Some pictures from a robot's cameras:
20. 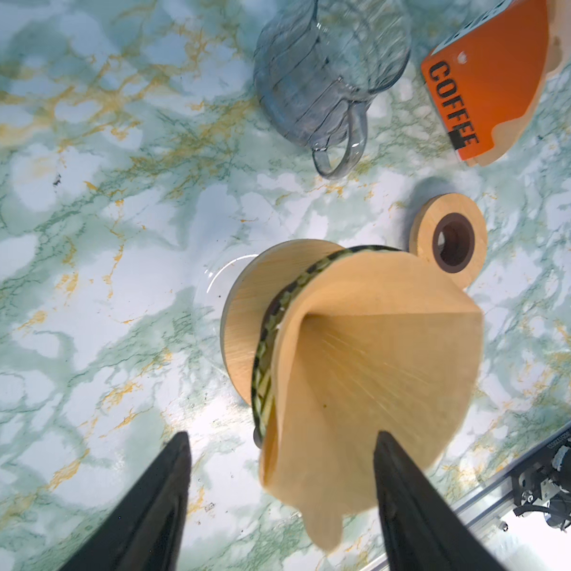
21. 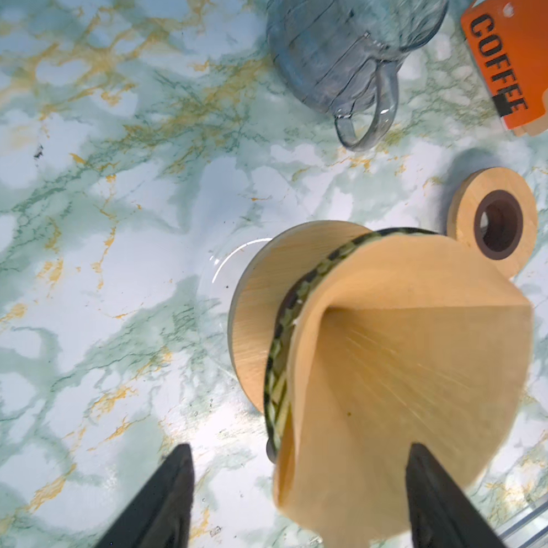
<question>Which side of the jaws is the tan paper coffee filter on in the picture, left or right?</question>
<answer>right</answer>
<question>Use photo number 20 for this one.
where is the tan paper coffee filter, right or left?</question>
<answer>right</answer>
